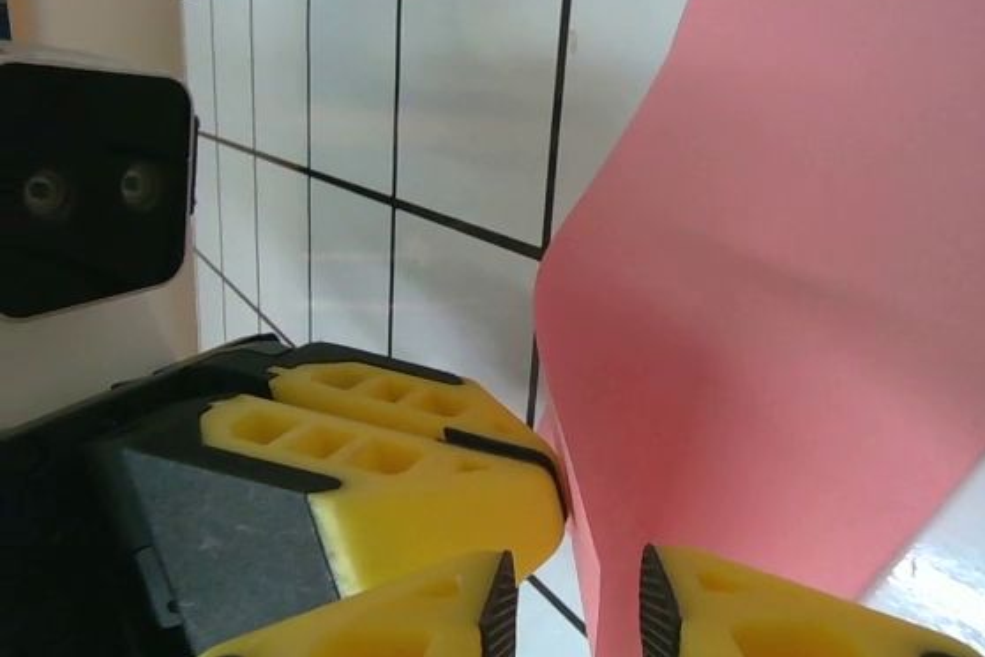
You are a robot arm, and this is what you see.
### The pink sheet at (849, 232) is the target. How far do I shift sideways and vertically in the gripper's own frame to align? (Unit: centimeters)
4.8 centimeters right and 3.3 centimeters up

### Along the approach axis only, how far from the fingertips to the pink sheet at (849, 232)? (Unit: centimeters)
approximately 4.9 centimeters

